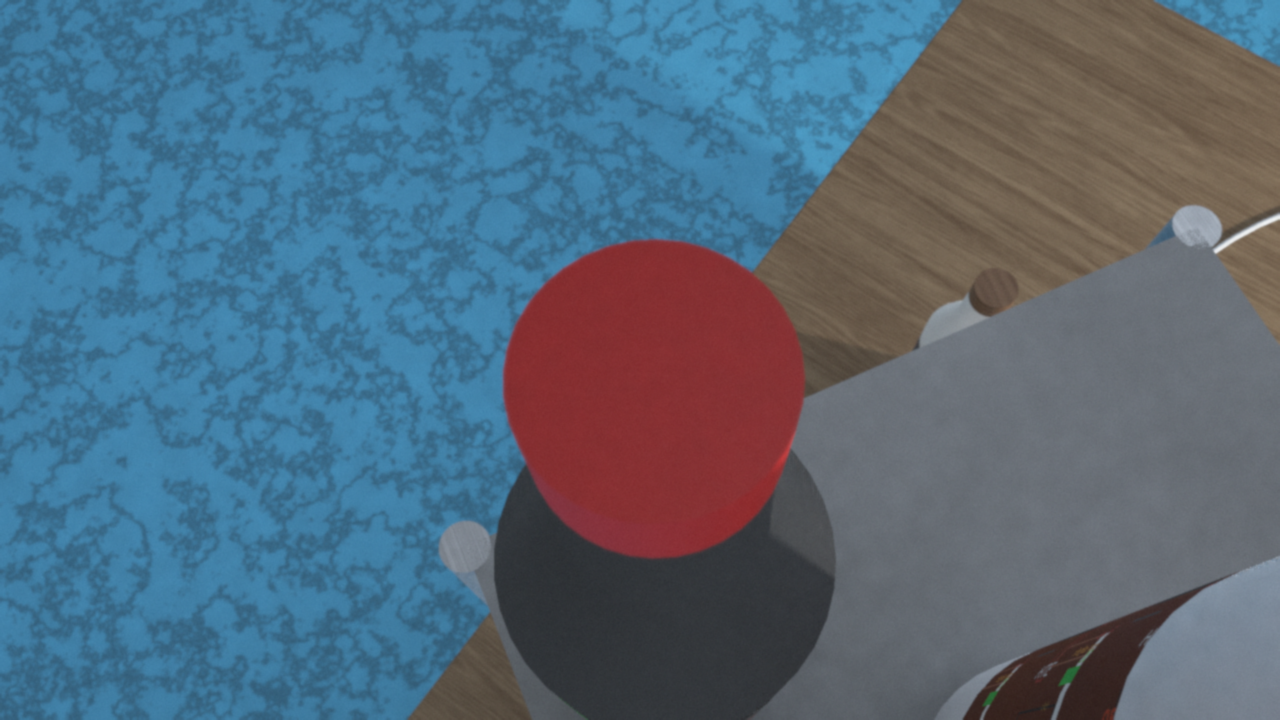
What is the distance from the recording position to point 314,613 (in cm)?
184.4

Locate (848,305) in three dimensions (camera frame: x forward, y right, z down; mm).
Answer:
(1034, 189, -49)

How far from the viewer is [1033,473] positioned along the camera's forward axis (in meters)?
0.344

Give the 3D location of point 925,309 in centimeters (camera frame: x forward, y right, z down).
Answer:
(103.0, 25.7, -4.6)

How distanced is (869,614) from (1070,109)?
0.899 metres

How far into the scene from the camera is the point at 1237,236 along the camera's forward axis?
1.041 metres

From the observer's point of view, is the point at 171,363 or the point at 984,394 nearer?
the point at 984,394

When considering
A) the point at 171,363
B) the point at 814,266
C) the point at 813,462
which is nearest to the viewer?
the point at 813,462

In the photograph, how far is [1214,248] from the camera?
1.038 meters

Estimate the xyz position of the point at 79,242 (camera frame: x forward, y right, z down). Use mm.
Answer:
(2095, -1027, -215)

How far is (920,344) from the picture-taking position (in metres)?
0.891

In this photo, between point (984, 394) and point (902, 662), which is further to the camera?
point (984, 394)

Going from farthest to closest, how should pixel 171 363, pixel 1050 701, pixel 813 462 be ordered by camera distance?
pixel 171 363 → pixel 813 462 → pixel 1050 701

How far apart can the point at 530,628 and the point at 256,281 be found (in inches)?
78.59

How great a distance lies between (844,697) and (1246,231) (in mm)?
899

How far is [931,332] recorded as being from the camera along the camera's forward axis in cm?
86.6

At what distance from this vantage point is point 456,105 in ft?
7.130

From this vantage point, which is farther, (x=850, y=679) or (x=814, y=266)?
(x=814, y=266)

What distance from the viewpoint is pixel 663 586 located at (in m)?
0.141

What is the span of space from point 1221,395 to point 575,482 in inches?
11.96

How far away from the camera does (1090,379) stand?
13.94 inches

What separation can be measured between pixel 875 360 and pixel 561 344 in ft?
3.037

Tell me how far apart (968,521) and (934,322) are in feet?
1.791
